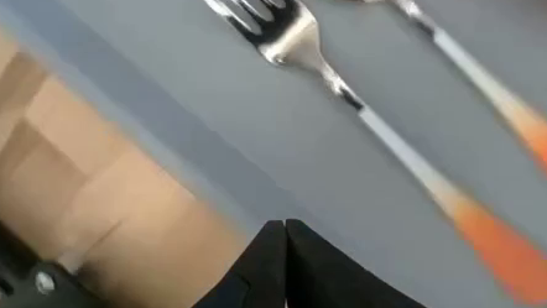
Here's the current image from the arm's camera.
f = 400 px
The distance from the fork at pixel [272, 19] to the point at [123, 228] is five inches.
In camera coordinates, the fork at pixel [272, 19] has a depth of seven inches.
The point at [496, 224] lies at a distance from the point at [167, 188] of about six inches.
